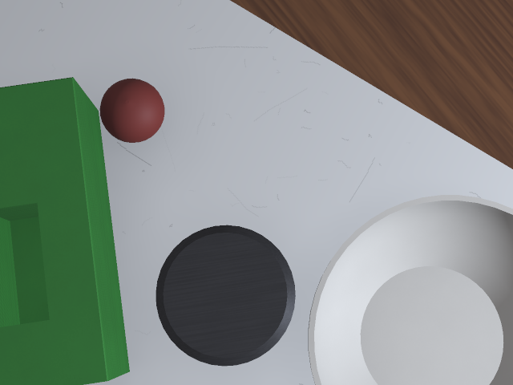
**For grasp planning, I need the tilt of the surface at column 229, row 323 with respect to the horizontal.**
Around 0 deg

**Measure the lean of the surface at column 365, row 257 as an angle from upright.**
Around 38 deg

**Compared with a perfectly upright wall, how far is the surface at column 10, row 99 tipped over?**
Around 90 deg

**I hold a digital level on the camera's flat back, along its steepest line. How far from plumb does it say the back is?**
Around 81 deg

